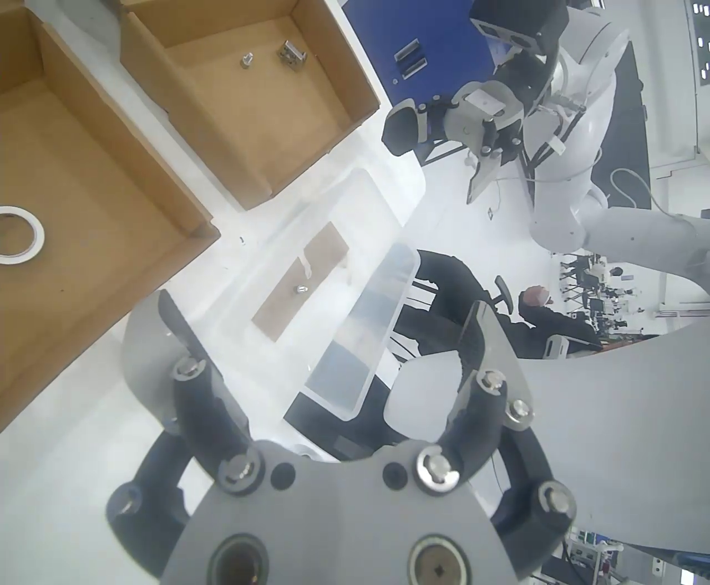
what is distance of the surface at column 330, row 371 to the camera
Answer in cm. Just the number.
39.2
the depth at the surface at column 581, row 27 (cm)? Just the number.
24.2
distance camera the surface at column 346, row 26
Answer in cm. Just the number.
51.9
Camera-to-surface at column 97, row 502 range (cm)? Just the number.
23.3
depth of the surface at column 86, row 143
Answer in cm. Just the number.
24.2
How far does the surface at column 351, row 139 lie from the point of view of this shot (cm)? Just the number.
51.3
is the surface at column 227, row 353 closer than 10 centimeters to the camera
Answer yes or no.
no
